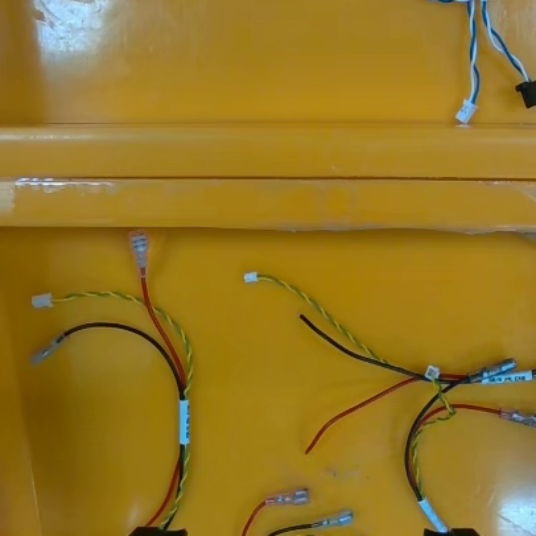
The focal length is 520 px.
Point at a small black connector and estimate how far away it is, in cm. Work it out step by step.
Pixel: (531, 94)
Endpoints: (528, 80), (535, 106)
Size in pixels = √((535 - 528)² + (106 - 80)²) = 27 px
True size ≈ 1.0 cm
Depth = focal length × true size / size in pixels = 520 × 1.0 / 27 = 19.3 cm
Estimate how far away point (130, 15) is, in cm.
20.8
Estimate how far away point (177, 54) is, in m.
0.21
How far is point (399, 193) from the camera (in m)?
0.16
